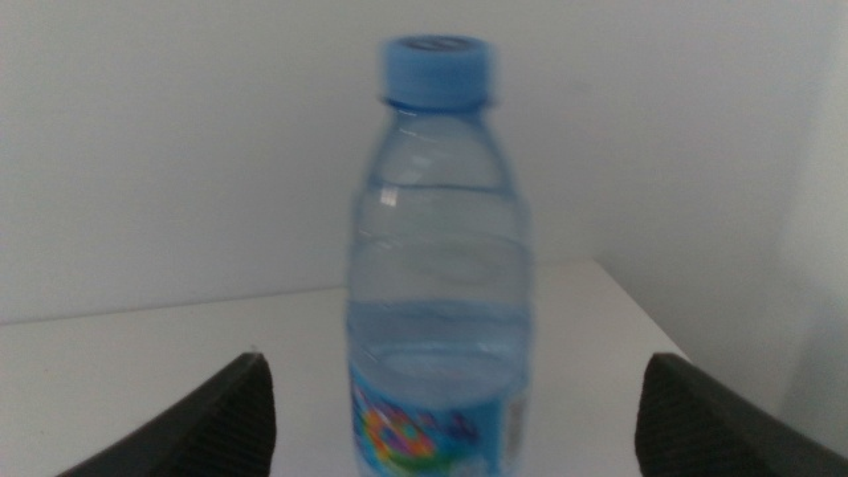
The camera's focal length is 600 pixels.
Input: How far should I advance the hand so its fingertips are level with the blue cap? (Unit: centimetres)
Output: 8.3cm.
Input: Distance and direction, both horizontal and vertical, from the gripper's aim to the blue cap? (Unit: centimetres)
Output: Left: 0.2cm and up: 5.9cm.
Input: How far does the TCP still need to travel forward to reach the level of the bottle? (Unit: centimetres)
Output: 7.9cm.
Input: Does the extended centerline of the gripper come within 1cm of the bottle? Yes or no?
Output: No.
